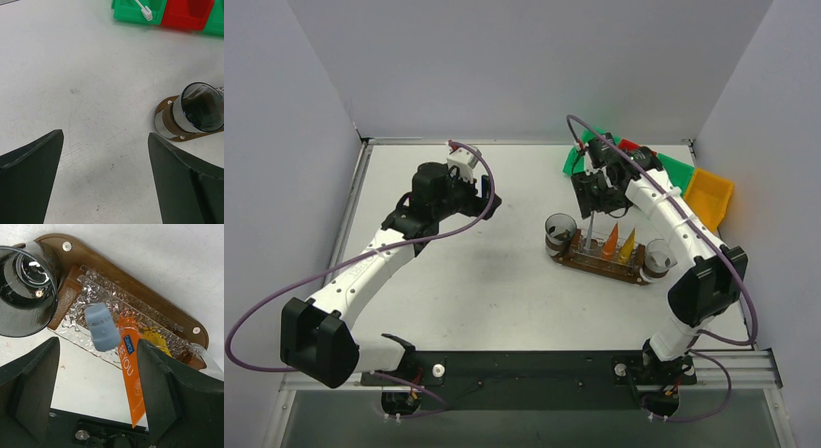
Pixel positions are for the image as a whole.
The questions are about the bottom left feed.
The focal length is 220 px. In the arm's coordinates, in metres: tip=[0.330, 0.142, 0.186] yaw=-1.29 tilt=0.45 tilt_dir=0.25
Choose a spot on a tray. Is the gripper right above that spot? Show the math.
Tray: at (78, 253)
Spot straight below the gripper: (97, 298)
Offset right in the picture ≈ -0.024 m
Offset up in the picture ≈ 0.037 m
Picture right, in the arm's axes = (cos(yaw), sin(yaw)) = (cos(-1.29), sin(-1.29)) = (0.277, -0.961)
Picture up, in the arm's axes = (-sin(yaw), cos(yaw)) = (0.961, 0.277)
Move = offset right · picture right + offset up · picture up = -0.024 · (0.277, -0.961) + 0.037 · (0.961, 0.277) = (0.029, 0.033) m
New position = tip + move = (0.330, 0.142) + (0.029, 0.033) = (0.359, 0.175) m
Length of the move = √(0.029² + 0.033²) = 0.044 m
Lined up (within 0.02 m)? 0.044 ≥ 0.02, so no
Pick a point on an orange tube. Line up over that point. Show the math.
Orange tube: at (129, 370)
Spot straight below the gripper: (97, 298)
Offset right in the picture ≈ 0.030 m
Offset up in the picture ≈ -0.054 m
Picture right, in the arm's axes = (cos(yaw), sin(yaw)) = (cos(-1.29), sin(-1.29)) = (0.277, -0.961)
Picture up, in the arm's axes = (-sin(yaw), cos(yaw)) = (0.961, 0.277)
Move = offset right · picture right + offset up · picture up = 0.030 · (0.277, -0.961) + (-0.054) · (0.961, 0.277) = (-0.044, -0.044) m
New position = tip + move = (0.330, 0.142) + (-0.044, -0.044) = (0.286, 0.098) m
Length of the move = √((-0.044)² + (-0.044)²) = 0.062 m
Lined up to begin with (within 0.02 m)? 0.062 ≥ 0.02, so no
